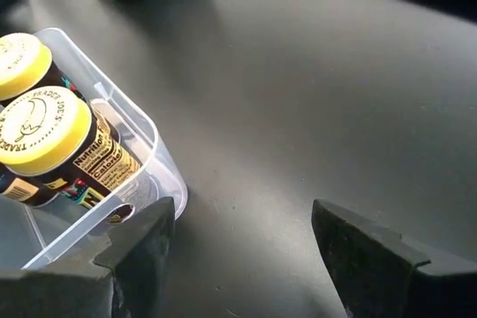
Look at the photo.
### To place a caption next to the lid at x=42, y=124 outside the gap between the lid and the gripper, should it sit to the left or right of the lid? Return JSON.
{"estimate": "left"}

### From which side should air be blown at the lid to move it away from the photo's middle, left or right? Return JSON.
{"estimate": "right"}

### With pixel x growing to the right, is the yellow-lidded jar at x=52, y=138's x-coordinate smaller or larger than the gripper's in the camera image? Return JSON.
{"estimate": "smaller"}

